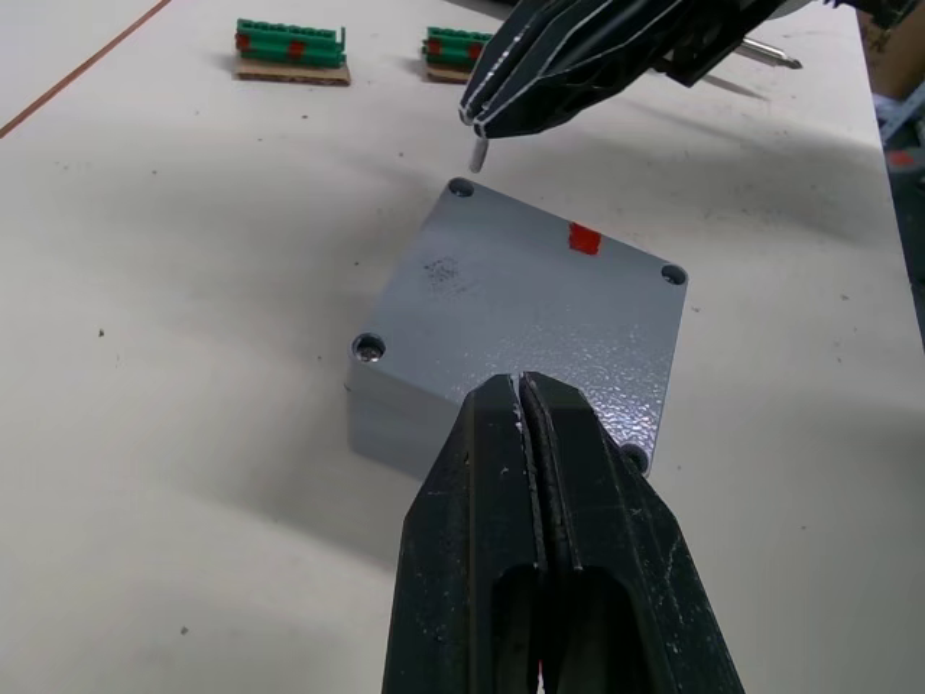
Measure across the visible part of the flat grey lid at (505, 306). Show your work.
Physical size ≈ 7.5 cm
Endpoints: (396, 270), (671, 362)
Size in pixels = √((671 - 396)² + (362 - 270)²) = 290 px
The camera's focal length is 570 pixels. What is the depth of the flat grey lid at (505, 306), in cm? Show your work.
Distance = focal length × physical size / size in pixels = 570 × 7.5 / 290 = 14.7 cm
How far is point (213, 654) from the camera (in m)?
0.14
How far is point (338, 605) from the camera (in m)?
0.15
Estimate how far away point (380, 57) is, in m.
0.29
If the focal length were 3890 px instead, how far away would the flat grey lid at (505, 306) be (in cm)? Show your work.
Distance = focal length × physical size / size in pixels = 3890 × 7.5 / 290 = 100.6 cm
